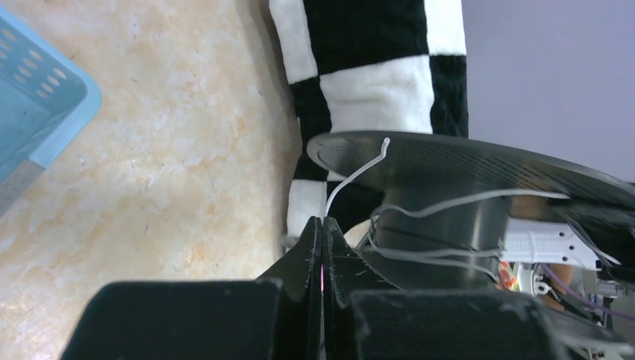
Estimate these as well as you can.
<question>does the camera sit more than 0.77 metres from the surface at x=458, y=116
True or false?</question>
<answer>false</answer>
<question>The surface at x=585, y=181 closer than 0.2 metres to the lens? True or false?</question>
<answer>true</answer>
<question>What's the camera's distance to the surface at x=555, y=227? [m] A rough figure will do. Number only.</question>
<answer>0.49</answer>
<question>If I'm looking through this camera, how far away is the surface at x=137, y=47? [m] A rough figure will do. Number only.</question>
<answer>0.32</answer>
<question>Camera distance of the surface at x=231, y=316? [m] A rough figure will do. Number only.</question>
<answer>0.03</answer>
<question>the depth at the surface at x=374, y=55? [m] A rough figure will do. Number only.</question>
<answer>0.38</answer>
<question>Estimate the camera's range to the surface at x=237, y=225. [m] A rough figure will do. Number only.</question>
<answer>0.39</answer>
